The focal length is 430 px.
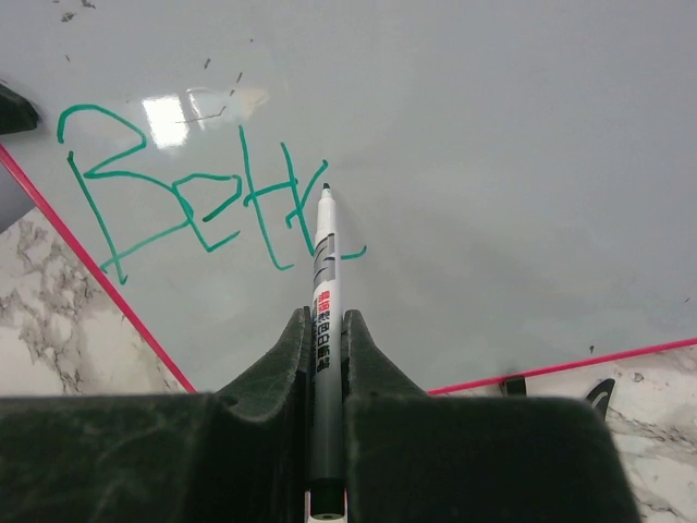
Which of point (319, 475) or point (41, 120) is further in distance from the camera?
point (41, 120)

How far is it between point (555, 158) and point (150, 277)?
22.4 cm

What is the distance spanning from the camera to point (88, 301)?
1.490 ft

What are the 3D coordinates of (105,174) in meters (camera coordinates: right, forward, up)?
(-0.120, 0.206, 0.044)

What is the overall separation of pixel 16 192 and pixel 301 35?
59.4 cm

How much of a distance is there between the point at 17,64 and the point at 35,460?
0.21 metres

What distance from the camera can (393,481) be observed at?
0.101 feet

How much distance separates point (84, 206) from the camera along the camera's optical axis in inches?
8.47

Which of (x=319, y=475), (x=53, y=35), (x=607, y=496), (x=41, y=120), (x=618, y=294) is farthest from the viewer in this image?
(x=618, y=294)

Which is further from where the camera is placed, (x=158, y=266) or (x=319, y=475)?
(x=158, y=266)

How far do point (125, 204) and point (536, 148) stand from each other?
205 mm

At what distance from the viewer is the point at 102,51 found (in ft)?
0.57

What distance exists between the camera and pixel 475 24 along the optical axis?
0.17 meters

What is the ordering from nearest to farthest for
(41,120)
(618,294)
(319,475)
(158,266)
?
(319,475) → (41,120) → (158,266) → (618,294)

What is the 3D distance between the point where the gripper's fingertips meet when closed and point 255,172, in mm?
95

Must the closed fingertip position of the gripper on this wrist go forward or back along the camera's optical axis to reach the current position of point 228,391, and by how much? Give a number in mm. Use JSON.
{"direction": "back", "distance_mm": 68}

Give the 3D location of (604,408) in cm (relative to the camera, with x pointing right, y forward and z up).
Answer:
(17.2, 28.7, -9.7)

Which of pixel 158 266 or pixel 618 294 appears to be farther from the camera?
pixel 618 294

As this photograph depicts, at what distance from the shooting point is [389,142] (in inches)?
7.86

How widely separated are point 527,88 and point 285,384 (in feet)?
0.56

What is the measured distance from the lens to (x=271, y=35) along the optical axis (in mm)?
172

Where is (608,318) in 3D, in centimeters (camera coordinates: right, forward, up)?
(16.6, 27.3, -3.5)

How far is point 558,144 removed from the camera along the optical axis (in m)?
0.20

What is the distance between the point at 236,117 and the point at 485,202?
0.13 m

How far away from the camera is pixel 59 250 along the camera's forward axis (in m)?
0.51

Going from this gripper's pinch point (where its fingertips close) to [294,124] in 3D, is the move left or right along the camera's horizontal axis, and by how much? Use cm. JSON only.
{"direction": "left", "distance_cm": 2.0}

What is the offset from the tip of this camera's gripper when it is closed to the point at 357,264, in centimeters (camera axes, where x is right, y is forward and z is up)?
(0.9, 9.0, 2.0)
